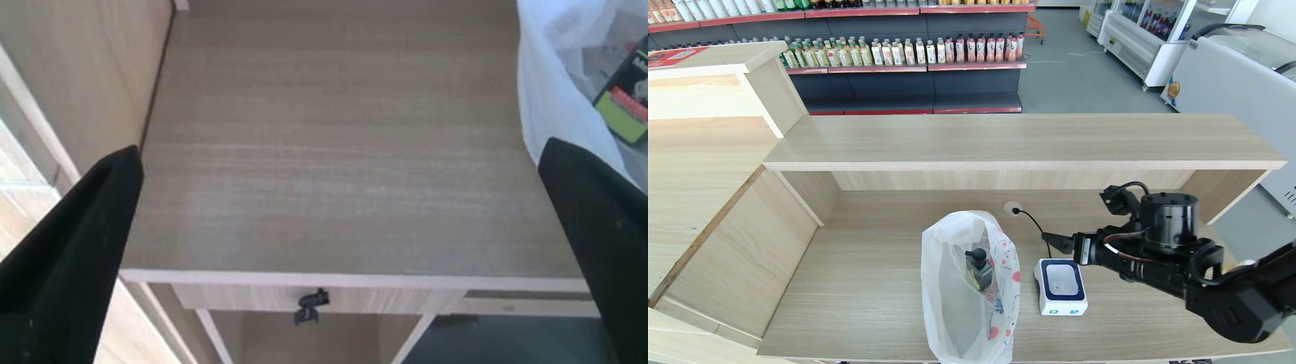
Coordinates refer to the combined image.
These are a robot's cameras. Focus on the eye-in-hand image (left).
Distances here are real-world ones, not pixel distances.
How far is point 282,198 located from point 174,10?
0.287 meters

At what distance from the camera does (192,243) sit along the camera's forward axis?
44.9 cm

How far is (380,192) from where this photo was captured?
490mm

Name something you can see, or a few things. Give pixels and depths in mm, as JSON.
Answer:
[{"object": "bag", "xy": [574, 0], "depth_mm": 554}]

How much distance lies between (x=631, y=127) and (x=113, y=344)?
2.135 feet

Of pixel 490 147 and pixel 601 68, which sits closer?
pixel 490 147

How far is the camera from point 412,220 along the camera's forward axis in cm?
47.6

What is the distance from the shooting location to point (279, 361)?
3.222 feet

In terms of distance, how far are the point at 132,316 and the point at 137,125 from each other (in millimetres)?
219

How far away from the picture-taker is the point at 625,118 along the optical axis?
0.526m

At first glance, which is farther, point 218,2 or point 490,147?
point 218,2

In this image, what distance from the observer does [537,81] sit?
470 millimetres

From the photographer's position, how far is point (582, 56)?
594 mm

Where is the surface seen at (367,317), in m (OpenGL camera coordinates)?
(0.081, -0.267, -1.034)

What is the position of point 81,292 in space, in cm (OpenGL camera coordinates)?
(-4.5, -2.0, -9.3)

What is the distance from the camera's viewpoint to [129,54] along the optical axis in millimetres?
465

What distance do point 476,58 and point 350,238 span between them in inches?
10.76
